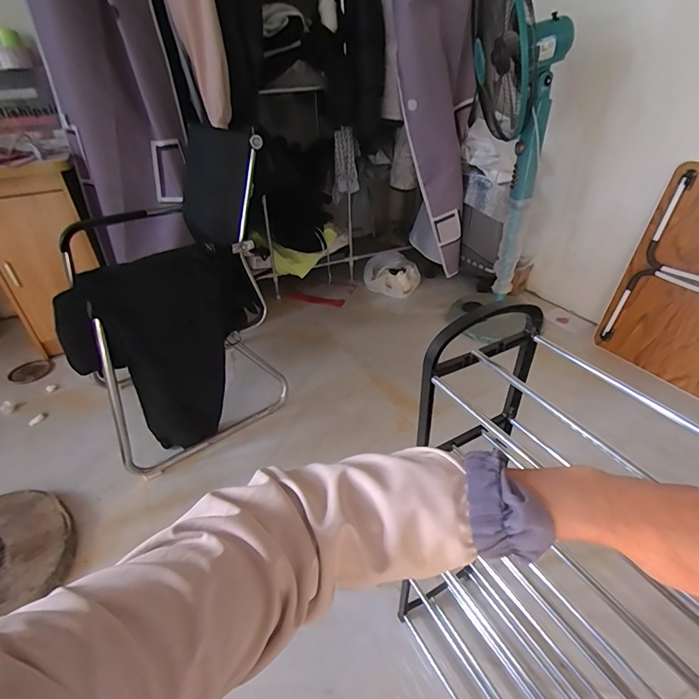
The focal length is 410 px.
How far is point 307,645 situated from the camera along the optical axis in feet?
2.700

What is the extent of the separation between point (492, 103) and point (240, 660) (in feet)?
5.487

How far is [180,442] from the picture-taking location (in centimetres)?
126.2

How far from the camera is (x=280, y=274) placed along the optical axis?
1.938 meters

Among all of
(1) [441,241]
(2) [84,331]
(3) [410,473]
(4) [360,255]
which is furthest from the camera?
(4) [360,255]

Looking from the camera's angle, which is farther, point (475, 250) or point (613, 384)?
point (475, 250)

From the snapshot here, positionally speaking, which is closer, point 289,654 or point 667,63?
point 289,654

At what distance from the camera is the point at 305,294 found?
2032 mm

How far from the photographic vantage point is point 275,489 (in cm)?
29.7

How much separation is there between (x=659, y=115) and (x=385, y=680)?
6.289ft

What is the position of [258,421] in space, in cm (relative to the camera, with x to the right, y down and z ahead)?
(-30.4, 23.9, 135.0)

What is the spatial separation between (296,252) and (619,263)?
1.401m

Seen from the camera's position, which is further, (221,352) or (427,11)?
(427,11)

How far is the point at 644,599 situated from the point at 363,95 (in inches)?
73.60

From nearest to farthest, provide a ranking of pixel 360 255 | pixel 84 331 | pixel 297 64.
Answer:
pixel 84 331 < pixel 297 64 < pixel 360 255

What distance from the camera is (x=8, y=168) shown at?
4.019 feet

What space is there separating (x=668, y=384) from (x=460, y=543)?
1.561m

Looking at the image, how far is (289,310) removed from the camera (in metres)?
1.922

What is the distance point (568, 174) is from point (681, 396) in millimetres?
1009

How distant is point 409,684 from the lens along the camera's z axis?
775mm

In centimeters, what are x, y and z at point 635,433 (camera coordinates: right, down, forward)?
(93.9, 27.6, 133.1)

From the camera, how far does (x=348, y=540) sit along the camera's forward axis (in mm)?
287

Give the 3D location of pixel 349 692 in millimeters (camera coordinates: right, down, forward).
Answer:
(1, 655, 775)
